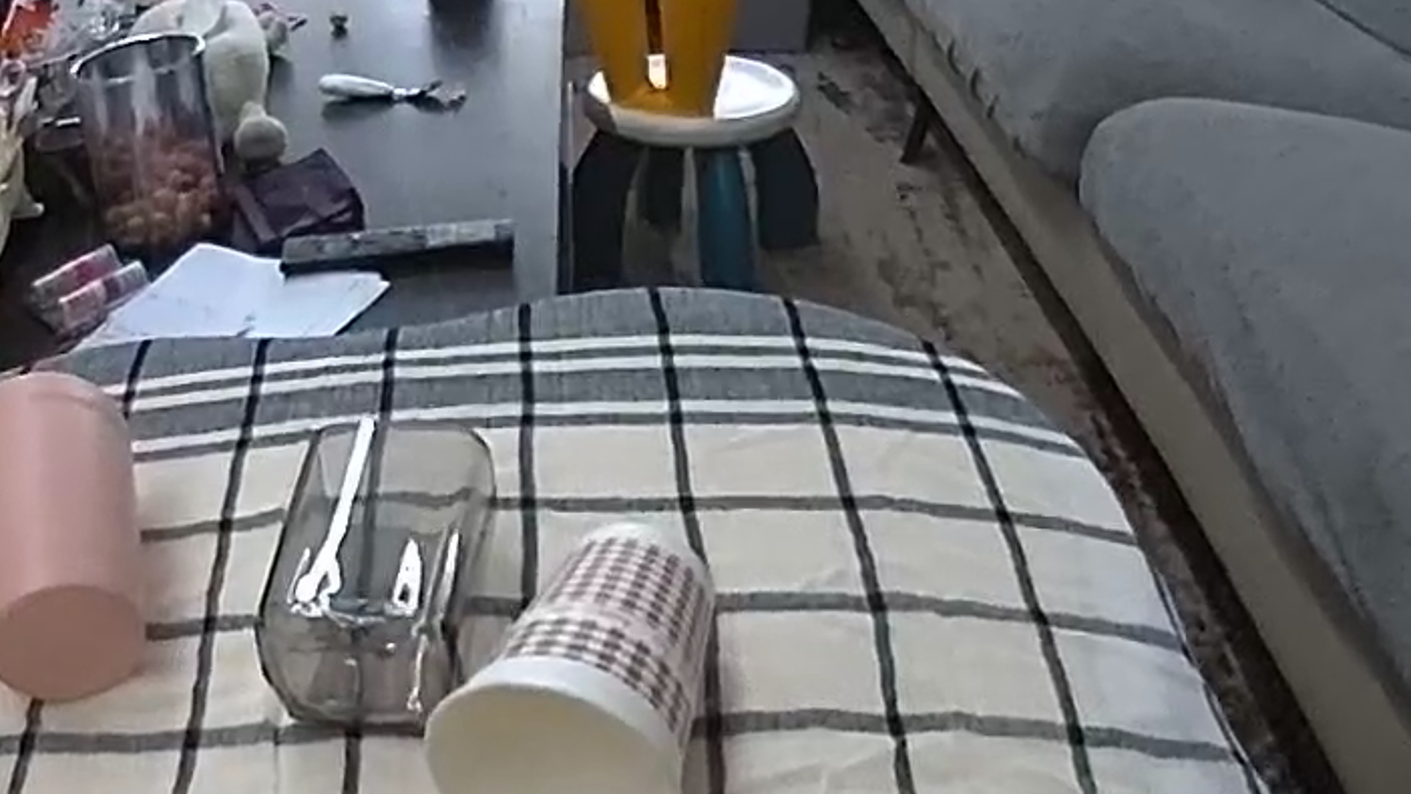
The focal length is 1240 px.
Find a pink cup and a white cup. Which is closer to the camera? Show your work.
Pink cup: at (43, 477), depth ~ 39.6 cm
White cup: at (557, 750), depth ~ 32.8 cm
Depths: 32.8 < 39.6
Closer: white cup
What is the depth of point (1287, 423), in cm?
76.5
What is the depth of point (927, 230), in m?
1.682
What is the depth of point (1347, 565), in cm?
69.7
